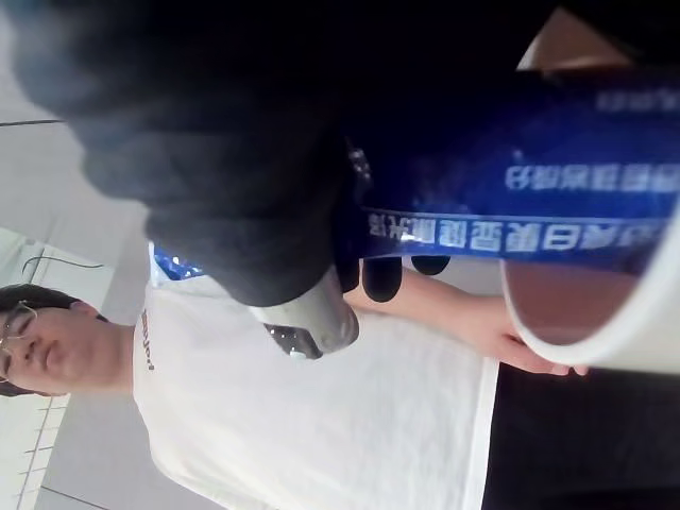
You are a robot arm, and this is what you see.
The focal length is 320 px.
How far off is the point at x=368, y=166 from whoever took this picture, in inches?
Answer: 3.8
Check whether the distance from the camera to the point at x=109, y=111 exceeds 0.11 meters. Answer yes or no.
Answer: No.
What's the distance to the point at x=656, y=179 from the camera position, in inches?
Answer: 2.8
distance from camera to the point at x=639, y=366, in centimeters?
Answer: 7.3
